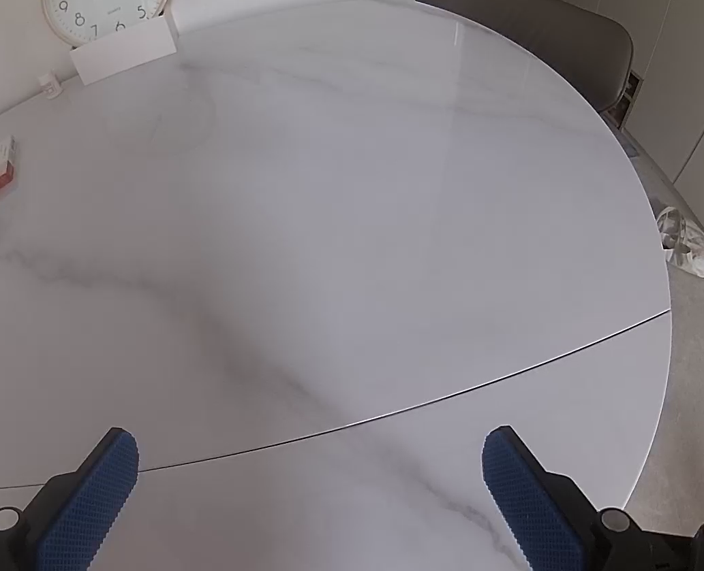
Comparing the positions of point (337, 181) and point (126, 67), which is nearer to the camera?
point (337, 181)

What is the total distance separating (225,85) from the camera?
1.806 ft

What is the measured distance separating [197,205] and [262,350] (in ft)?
0.612

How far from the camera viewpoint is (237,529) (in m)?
0.257

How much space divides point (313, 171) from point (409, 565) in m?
0.383

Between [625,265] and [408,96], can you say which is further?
[408,96]

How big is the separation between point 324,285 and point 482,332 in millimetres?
141

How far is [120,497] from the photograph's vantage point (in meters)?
0.083

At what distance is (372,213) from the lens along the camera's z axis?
407mm

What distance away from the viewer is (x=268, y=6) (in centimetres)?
69.8

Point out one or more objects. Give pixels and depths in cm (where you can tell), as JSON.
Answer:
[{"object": "crumpled plastic bag", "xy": [685, 244]}, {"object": "round white marble table", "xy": [283, 248], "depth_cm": 38.7}]

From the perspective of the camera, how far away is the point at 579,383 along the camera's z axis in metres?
0.315

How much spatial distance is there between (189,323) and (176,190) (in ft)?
0.572

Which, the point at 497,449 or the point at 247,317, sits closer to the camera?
the point at 497,449

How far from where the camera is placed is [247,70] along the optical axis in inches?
22.43

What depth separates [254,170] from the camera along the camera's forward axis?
1.460ft

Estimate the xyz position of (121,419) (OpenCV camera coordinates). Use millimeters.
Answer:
(-189, 110, 298)

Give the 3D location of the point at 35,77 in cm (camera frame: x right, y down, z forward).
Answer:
(-62.9, -44.8, 60.4)
